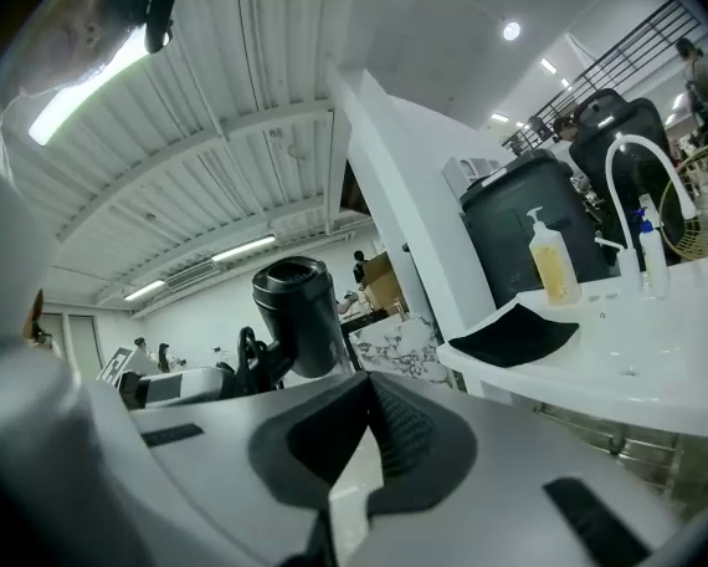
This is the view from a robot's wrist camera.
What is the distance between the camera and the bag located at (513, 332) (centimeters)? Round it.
approximately 42 cm
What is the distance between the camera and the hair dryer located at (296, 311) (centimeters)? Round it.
approximately 16 cm
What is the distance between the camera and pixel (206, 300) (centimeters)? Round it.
approximately 397 cm
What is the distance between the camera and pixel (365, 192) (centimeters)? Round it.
approximately 201 cm
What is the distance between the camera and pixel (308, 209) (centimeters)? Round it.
approximately 316 cm
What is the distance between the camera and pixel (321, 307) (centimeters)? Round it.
approximately 17 cm
